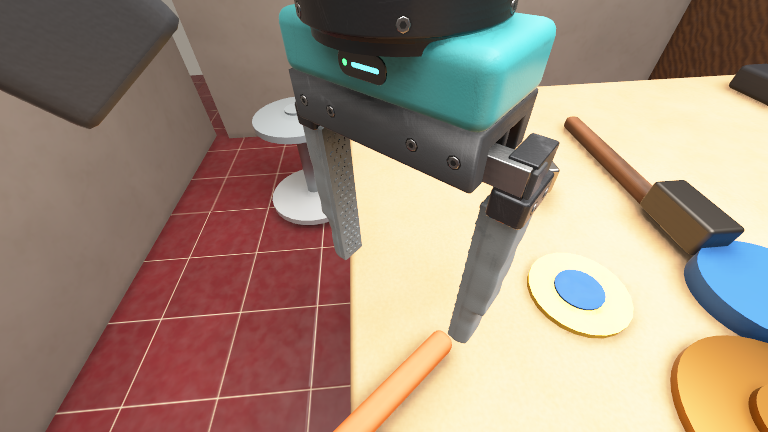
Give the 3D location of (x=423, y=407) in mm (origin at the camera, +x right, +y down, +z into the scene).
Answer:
(41, 199, 327)

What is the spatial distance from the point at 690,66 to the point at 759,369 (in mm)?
2294

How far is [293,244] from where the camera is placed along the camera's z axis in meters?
1.469

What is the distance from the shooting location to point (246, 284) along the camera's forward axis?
4.324ft

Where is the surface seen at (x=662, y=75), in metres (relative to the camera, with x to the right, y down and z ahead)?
(1.775, -0.895, 2.011)

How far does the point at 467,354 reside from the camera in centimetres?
36.4

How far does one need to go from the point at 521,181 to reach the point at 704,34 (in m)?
2.601

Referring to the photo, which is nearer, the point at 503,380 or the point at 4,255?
the point at 503,380

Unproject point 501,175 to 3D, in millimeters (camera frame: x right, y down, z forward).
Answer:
(35, -12, 93)

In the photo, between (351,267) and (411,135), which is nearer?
(411,135)

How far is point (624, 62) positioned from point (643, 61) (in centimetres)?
12.7

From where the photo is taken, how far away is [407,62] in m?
0.082

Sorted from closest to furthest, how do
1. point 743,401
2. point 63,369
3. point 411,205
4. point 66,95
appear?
point 66,95 → point 743,401 → point 411,205 → point 63,369

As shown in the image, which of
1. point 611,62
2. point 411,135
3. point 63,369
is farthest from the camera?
point 611,62

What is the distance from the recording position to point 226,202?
1694 millimetres

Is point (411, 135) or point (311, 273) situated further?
point (311, 273)

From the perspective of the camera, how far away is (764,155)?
0.625 m

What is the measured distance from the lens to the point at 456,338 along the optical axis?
17.1 centimetres

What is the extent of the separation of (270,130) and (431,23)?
1.314m

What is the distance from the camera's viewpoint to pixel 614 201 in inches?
21.31

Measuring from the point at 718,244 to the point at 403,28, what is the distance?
0.578m

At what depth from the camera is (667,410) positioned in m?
0.319

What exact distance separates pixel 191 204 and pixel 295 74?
1862mm
